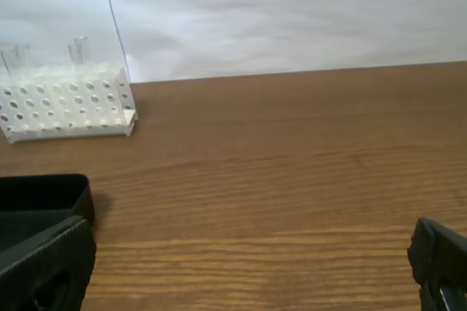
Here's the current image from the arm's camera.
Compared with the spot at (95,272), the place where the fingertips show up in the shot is higher.
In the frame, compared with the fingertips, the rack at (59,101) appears higher.
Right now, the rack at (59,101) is 44.1 cm from the gripper tips.
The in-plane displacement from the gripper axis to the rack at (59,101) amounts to 26.8 cm left and 9.6 cm down.
